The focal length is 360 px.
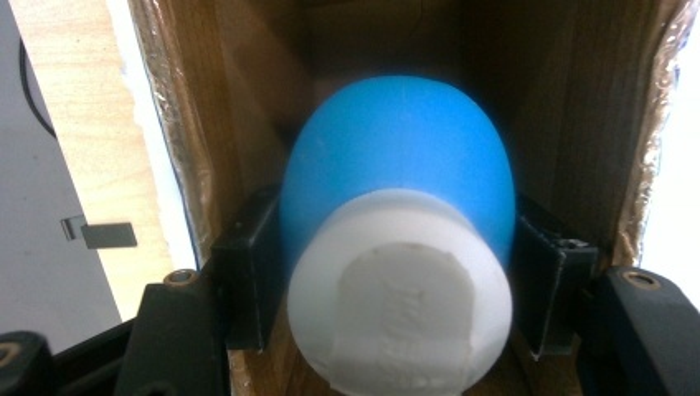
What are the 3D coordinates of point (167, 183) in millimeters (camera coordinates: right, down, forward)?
(-141, -11, 275)

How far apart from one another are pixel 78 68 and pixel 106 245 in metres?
0.140

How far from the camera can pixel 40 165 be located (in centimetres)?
104.6

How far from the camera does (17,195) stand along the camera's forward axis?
1085mm

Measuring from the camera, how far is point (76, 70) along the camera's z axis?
0.256 meters

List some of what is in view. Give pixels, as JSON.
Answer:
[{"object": "white cap", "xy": [400, 289]}, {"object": "blue rounded bottle", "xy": [397, 157]}]

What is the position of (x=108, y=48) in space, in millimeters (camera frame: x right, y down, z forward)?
(-169, -105, 248)

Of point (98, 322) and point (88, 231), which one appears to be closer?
point (88, 231)

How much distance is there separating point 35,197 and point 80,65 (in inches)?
44.52

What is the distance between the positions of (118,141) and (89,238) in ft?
0.305

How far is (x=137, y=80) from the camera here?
249 mm

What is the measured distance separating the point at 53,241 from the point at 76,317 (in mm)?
296

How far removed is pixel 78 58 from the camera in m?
0.253

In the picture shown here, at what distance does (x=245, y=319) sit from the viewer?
0.246 feet

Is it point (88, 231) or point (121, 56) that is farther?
point (88, 231)

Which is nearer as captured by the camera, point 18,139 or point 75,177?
point 75,177

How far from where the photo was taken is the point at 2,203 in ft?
3.606

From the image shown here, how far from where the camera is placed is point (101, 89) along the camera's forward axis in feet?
0.847
